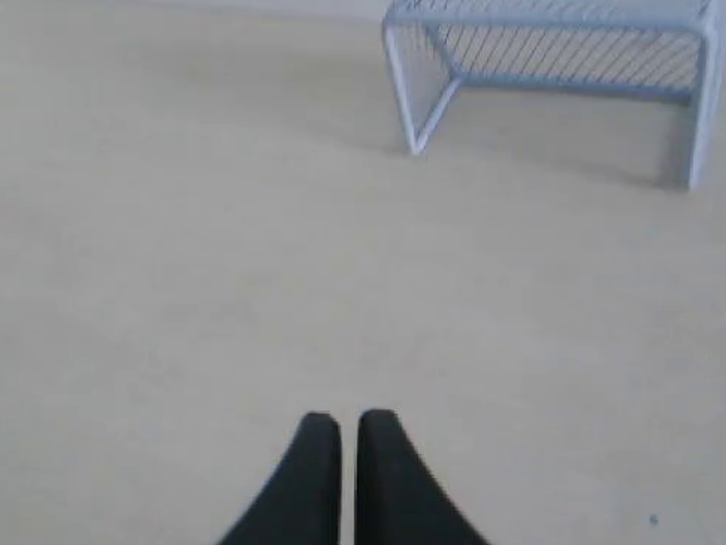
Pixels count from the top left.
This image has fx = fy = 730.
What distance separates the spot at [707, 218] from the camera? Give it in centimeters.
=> approximately 48.2 centimeters
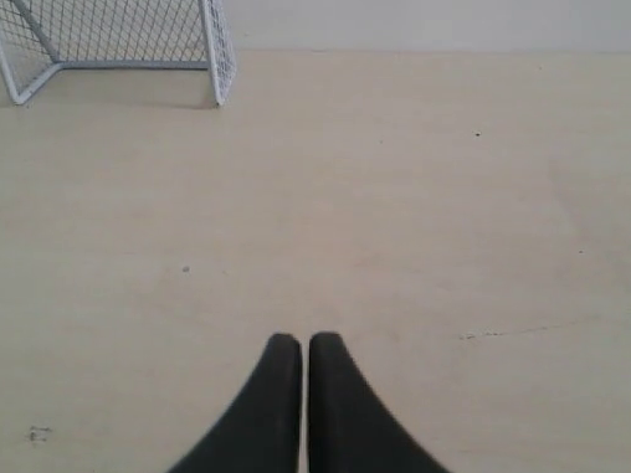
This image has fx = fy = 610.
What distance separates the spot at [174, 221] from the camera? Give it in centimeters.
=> approximately 43.6 centimeters
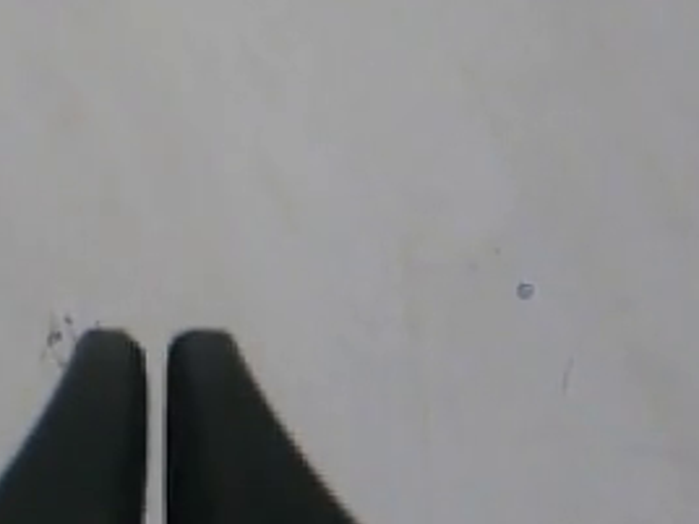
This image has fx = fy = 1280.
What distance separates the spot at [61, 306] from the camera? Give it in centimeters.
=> approximately 31.8 centimeters
